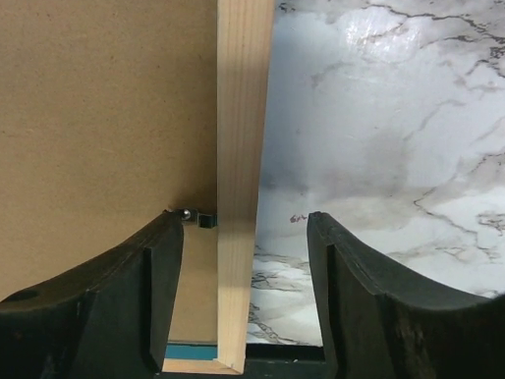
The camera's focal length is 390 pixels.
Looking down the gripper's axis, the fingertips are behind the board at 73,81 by 23 mm.
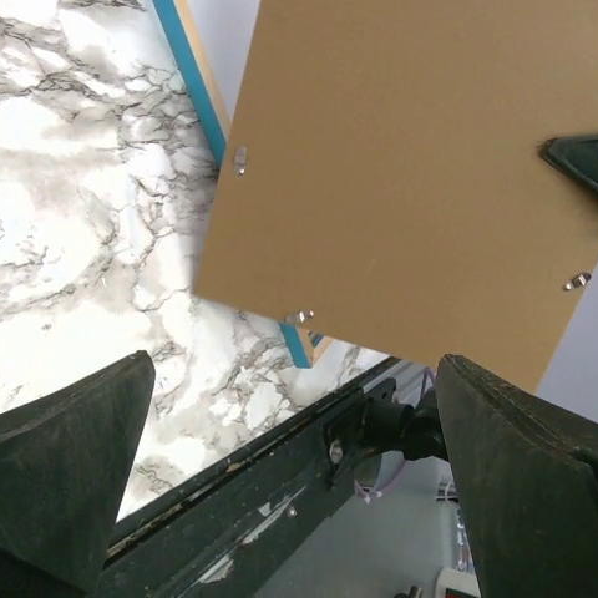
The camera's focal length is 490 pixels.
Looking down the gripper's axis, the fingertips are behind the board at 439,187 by 222 mm.
